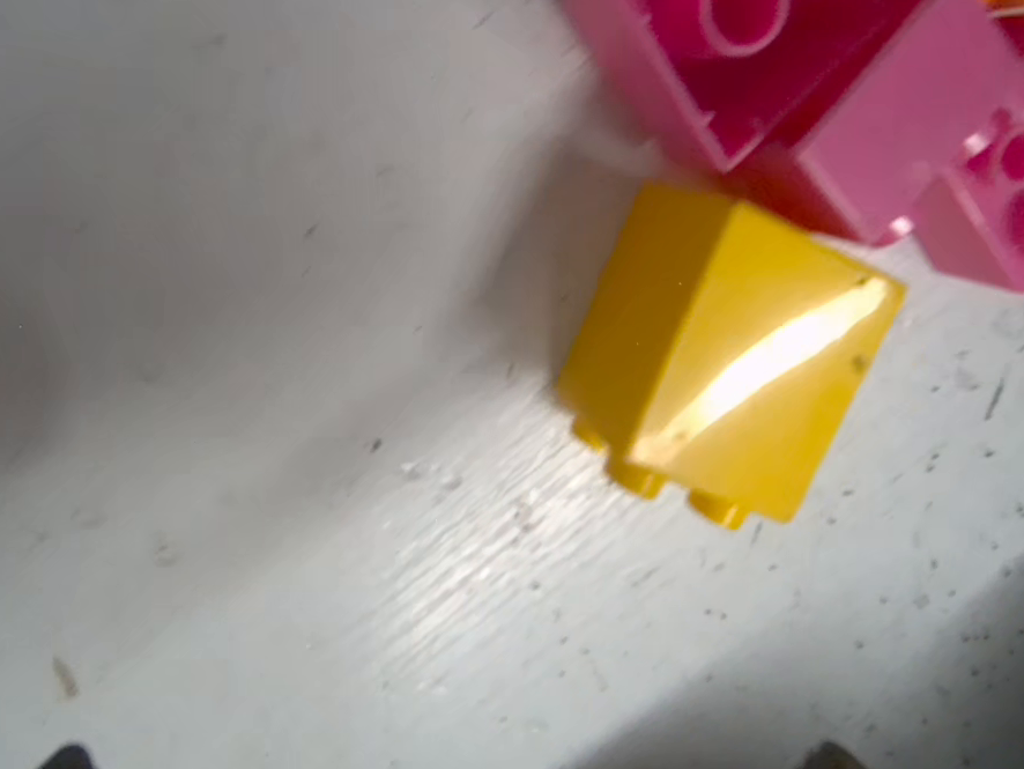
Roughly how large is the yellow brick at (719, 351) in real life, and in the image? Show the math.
Actual size ≈ 4.3 cm
Edges: (646, 498), (784, 222)
Apparent size = sqrt((784 - 646)^2 + (498 - 222)^2) = 309 px
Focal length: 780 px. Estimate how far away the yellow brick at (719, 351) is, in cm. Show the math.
Depth = focal length * actual size / apparent size = 780 * 4.3 / 309 = 10.9 cm
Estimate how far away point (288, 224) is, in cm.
12.7
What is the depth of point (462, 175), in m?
0.130
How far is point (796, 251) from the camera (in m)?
0.111
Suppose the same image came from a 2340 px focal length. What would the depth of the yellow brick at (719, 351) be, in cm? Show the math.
Depth = focal length * actual size / apparent size = 2340 * 4.3 / 309 = 32.6 cm
